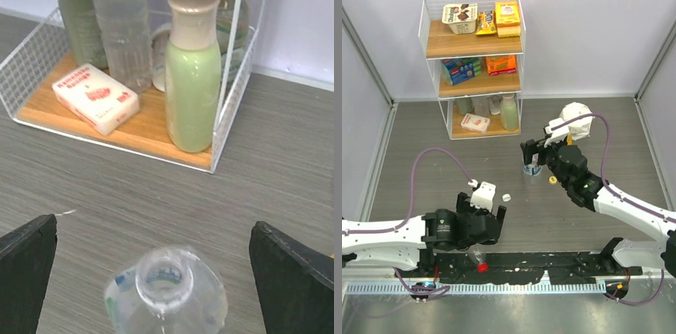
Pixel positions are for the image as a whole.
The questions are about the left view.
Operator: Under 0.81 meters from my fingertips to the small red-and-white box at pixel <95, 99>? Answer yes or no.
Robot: yes
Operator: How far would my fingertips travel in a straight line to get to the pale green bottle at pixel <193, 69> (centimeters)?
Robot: 25.0
